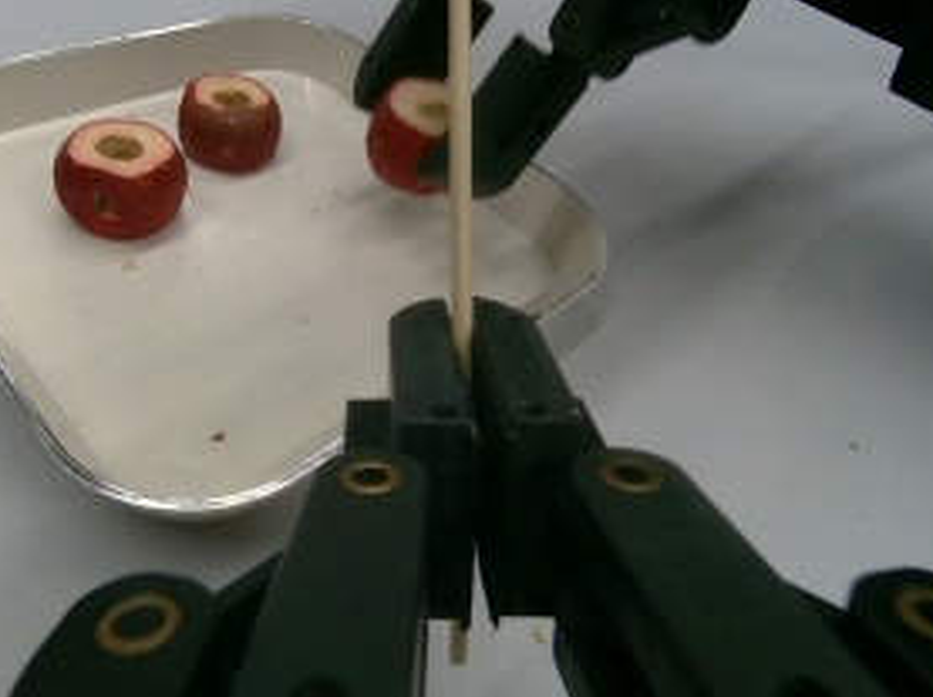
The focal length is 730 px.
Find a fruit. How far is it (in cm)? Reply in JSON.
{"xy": [122, 170], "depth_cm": 17.2}
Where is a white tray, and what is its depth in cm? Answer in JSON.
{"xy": [186, 345], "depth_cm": 16.6}
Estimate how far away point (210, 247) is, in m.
0.19
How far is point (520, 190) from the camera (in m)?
0.22
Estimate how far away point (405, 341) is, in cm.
9.4
